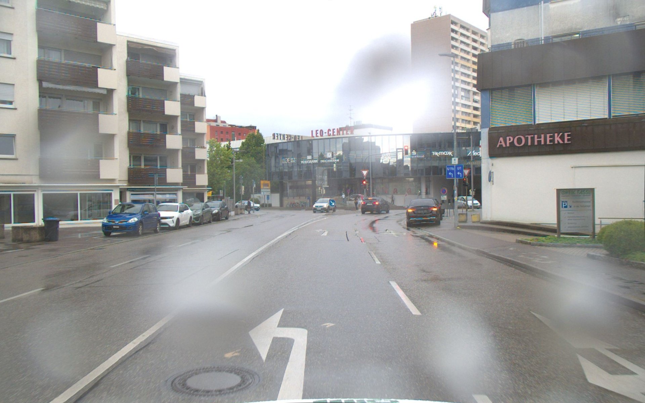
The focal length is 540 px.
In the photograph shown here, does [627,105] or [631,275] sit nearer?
[631,275]

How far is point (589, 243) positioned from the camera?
16.2 meters

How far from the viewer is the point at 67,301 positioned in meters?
8.51

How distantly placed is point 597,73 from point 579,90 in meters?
1.14

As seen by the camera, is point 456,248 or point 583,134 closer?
point 456,248

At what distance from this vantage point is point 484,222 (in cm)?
2980

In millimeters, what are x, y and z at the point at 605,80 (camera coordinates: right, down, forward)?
(14014, -5644, 27361)

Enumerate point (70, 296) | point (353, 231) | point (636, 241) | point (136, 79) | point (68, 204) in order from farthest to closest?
1. point (136, 79)
2. point (68, 204)
3. point (353, 231)
4. point (636, 241)
5. point (70, 296)

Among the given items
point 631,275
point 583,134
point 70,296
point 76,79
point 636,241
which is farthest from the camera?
point 76,79

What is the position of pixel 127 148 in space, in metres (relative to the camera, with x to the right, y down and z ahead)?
(-16.29, -3.87, 44.12)

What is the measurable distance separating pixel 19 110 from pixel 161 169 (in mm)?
17493

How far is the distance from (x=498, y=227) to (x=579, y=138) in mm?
6593

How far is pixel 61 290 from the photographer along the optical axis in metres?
9.83

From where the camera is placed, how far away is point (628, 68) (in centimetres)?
2651

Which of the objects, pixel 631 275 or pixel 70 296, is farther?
pixel 631 275

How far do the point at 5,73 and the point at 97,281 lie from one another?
1021 inches

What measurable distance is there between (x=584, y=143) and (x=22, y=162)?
102 ft

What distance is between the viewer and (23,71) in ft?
103

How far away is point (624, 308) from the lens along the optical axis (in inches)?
312

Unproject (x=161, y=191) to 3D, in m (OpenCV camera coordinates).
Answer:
(-14.18, -0.57, 46.13)

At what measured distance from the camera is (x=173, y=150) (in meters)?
48.1

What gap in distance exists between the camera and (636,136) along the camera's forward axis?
86.5ft

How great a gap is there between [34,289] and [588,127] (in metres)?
26.0
